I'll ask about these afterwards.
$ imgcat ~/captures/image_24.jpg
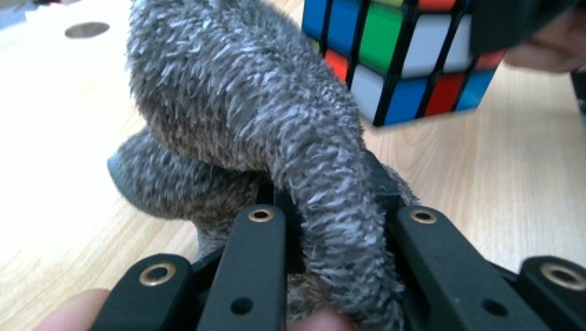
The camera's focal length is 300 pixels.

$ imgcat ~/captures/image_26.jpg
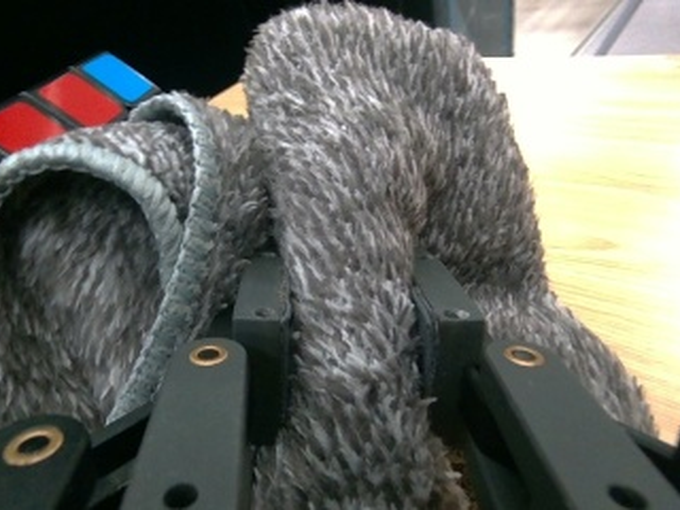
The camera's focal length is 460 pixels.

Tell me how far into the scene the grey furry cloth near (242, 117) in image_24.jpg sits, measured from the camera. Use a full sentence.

The camera is separated from the grey furry cloth near (242, 117) in image_24.jpg by 3.2 inches.

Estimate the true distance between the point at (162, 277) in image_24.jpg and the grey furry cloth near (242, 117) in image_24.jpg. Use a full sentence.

The point at (162, 277) in image_24.jpg and the grey furry cloth near (242, 117) in image_24.jpg are 1.7 inches apart.

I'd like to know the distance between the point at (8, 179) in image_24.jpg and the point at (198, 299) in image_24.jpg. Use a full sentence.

The point at (8, 179) in image_24.jpg and the point at (198, 299) in image_24.jpg are 8.5 inches apart.

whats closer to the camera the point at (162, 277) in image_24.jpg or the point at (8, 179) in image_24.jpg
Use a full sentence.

Of the point at (162, 277) in image_24.jpg and the point at (8, 179) in image_24.jpg, the shallower in depth is the point at (162, 277) in image_24.jpg.

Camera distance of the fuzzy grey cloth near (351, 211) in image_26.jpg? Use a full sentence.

The fuzzy grey cloth near (351, 211) in image_26.jpg has a depth from the camera of 3.3 inches.

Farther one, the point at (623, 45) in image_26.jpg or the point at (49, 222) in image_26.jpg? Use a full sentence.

Checking the point at (623, 45) in image_26.jpg against the point at (49, 222) in image_26.jpg, the farther from the camera turns out to be the point at (623, 45) in image_26.jpg.

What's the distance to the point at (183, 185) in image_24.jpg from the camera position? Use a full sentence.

Along the camera's viewing axis, the point at (183, 185) in image_24.jpg is 4.0 inches out.

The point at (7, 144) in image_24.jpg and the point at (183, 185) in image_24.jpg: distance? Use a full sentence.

Measured point to point, the point at (7, 144) in image_24.jpg and the point at (183, 185) in image_24.jpg are 8.4 inches apart.

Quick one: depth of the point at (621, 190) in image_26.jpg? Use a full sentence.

From the lens, the point at (621, 190) in image_26.jpg is about 10.9 inches away.

